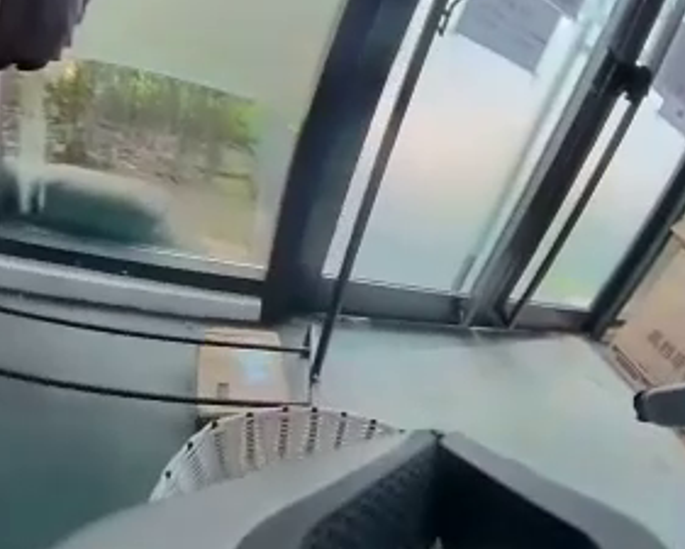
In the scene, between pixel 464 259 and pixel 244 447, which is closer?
pixel 244 447

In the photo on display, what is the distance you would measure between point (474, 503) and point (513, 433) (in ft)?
3.77

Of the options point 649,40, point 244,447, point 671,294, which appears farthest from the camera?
point 671,294

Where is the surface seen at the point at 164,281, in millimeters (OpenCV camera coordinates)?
(-533, 25, 1100)

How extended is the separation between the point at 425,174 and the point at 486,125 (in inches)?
9.61

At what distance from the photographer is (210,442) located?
1.461 feet

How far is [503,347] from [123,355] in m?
1.31

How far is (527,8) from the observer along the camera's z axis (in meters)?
0.80

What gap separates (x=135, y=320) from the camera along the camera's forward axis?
3.411 ft

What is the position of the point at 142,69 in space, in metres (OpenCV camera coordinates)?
(-0.521, -0.494, 0.832)

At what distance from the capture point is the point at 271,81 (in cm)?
89.1

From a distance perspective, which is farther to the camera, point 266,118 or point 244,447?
point 266,118

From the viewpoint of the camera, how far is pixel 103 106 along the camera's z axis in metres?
0.87

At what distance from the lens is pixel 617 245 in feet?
4.60

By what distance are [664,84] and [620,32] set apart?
0.39 meters

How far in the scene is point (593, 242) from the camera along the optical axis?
1357 mm

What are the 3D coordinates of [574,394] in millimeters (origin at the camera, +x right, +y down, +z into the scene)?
(900, 500, 1245)

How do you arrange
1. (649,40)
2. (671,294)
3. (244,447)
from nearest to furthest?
(244,447)
(649,40)
(671,294)

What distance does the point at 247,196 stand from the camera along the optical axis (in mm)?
1070

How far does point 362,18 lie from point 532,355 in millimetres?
1387

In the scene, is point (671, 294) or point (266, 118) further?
point (671, 294)

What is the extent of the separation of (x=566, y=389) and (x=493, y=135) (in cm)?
103.5

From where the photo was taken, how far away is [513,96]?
37.64 inches
